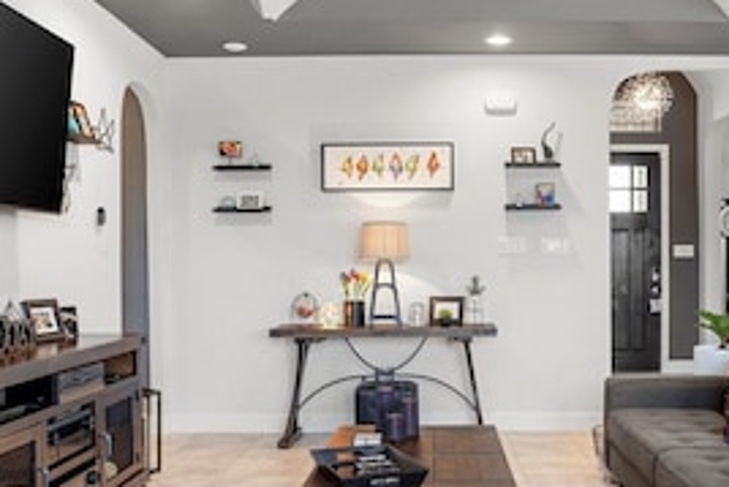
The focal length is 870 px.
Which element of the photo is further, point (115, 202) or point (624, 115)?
point (624, 115)

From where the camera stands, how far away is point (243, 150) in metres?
6.24

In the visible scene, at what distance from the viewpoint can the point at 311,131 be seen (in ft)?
20.3

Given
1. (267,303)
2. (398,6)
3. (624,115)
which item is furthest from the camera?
(624,115)

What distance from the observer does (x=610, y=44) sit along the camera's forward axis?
18.7ft

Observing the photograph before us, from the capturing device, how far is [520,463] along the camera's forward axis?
16.4ft

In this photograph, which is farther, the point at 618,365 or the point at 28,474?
the point at 618,365

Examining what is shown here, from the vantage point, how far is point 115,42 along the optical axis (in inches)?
212

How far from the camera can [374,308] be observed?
19.7ft

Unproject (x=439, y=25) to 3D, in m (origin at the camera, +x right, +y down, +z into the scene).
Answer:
(0.48, -1.33, 5.37)

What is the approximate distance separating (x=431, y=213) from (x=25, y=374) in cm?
337

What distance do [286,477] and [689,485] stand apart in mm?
2549

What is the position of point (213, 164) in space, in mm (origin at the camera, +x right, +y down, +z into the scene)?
(-1034, -544, 6275)

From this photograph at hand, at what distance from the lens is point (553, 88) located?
6021 millimetres

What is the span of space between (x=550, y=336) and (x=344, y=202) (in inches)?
68.2

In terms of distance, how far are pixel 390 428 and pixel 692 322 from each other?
20.3 feet

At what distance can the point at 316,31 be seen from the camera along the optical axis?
5.53 m

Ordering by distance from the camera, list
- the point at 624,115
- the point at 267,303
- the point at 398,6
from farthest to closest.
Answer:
the point at 624,115
the point at 267,303
the point at 398,6

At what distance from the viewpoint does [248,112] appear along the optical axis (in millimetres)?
6256

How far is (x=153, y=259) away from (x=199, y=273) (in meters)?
0.33

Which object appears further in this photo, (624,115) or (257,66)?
(624,115)

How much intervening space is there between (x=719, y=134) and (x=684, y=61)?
317cm

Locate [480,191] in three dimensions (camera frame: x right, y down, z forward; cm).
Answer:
(83, -36, 603)
